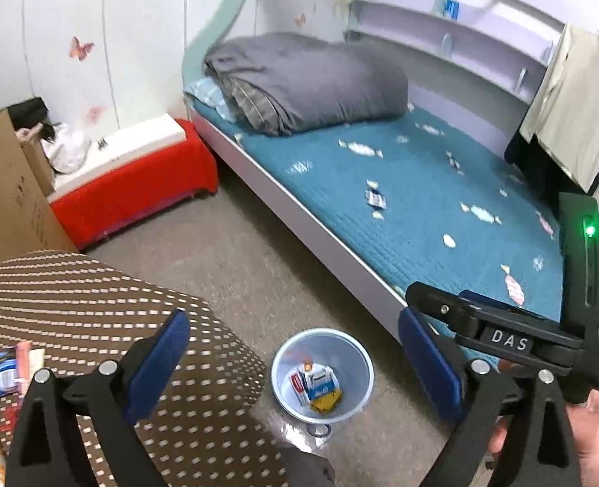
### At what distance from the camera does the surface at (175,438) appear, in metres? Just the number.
0.133

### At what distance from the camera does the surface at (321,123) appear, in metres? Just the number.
0.973

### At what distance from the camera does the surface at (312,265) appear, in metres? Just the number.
1.095

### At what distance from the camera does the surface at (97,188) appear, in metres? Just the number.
0.836

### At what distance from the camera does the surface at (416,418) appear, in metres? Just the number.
0.715

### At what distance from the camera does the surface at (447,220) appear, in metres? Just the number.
0.722

